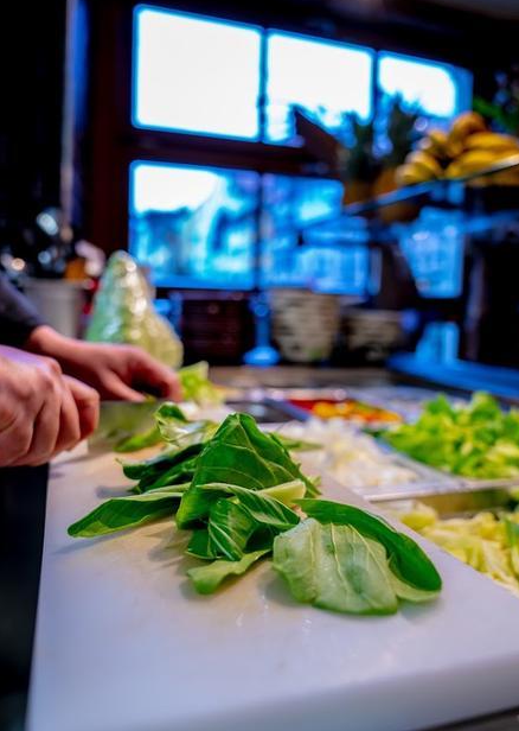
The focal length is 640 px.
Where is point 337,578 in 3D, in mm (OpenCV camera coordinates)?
(69, 188, 569)

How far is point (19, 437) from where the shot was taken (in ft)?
2.62

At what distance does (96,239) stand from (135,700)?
3.08 m

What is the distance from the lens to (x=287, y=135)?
3.61m

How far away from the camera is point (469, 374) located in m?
2.41

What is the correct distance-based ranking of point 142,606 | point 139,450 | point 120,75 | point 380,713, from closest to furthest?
1. point 380,713
2. point 142,606
3. point 139,450
4. point 120,75

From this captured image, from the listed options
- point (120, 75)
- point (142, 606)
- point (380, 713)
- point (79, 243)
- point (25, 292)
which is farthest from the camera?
point (120, 75)

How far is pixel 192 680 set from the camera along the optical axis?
474 mm

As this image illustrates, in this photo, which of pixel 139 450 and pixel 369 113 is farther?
pixel 369 113

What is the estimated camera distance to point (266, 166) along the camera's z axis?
142 inches

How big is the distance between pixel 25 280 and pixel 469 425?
1.40 meters

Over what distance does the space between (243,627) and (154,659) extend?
0.08 metres

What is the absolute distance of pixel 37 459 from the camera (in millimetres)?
853

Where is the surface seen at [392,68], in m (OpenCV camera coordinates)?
(0.81, -1.80, 3.87)

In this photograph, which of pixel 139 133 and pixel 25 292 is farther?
pixel 139 133

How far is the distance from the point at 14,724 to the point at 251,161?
114 inches

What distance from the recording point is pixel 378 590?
550 millimetres

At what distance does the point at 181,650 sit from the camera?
0.51 m

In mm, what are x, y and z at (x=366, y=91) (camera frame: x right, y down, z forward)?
(646, -1645, 3855)

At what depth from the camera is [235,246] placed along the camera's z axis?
3599 mm

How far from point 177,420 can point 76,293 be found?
1156mm

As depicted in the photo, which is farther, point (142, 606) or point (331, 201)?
point (331, 201)

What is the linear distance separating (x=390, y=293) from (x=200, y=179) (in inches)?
52.6
